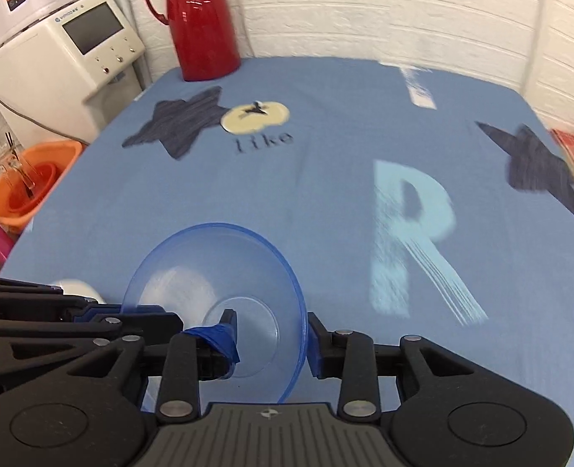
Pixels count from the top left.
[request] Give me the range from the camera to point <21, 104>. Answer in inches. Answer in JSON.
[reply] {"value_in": 22}
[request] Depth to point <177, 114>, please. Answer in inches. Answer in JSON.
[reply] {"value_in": 20}
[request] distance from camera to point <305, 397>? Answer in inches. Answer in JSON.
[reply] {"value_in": 9}
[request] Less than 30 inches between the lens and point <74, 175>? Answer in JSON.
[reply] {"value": true}
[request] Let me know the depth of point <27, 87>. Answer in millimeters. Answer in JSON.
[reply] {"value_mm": 512}
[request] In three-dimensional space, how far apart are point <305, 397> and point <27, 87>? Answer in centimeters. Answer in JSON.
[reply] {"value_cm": 87}
